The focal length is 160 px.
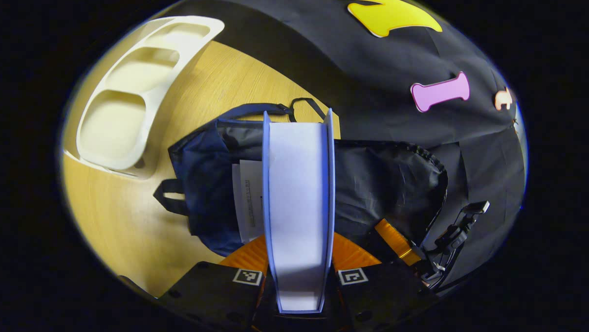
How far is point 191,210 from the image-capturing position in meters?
0.198

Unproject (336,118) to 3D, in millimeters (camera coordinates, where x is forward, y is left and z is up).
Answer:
(637, -184, 237)

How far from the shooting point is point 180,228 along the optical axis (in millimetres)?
196

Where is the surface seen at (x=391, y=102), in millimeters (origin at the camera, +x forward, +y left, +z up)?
(448, -359, 269)

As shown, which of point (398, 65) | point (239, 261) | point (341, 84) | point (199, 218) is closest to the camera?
point (239, 261)

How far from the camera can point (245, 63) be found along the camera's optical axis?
347 millimetres

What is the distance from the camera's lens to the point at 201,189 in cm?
21.4

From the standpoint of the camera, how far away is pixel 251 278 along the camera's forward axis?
0.062m

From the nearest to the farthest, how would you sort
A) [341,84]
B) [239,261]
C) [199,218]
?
[239,261]
[199,218]
[341,84]

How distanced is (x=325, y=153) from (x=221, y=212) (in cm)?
21.9

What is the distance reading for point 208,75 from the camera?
270mm

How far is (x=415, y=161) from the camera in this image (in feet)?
0.564

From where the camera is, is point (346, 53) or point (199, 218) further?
point (346, 53)

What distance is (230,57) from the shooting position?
31.4 cm

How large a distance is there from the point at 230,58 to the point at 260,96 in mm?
174

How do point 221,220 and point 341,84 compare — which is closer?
point 221,220

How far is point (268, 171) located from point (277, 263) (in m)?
0.076

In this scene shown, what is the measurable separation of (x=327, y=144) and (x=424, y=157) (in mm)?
181

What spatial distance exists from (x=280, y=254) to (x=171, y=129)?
0.952 ft

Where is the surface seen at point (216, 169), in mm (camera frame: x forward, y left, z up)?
(236, 131, -6)

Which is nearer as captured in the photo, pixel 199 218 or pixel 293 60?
pixel 199 218

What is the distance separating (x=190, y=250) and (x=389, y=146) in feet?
1.280

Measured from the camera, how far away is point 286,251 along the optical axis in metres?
0.093
